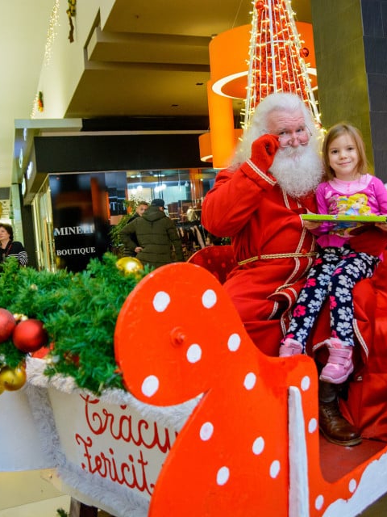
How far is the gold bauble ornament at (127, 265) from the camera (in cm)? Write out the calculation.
Edges: (116, 265), (143, 265)
Real span: about 5.1 cm
Apparent span = 143 - 116 = 27 px
Focal length: about 520 px
Depth = focal length * real span / apparent span = 520 * 5.1 / 27 = 98.2 cm
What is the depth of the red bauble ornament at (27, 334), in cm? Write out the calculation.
Edges: (12, 336), (47, 336)
Real span: about 6.2 cm
Apparent span = 47 - 12 = 35 px
Depth = focal length * real span / apparent span = 520 * 6.2 / 35 = 92.1 cm
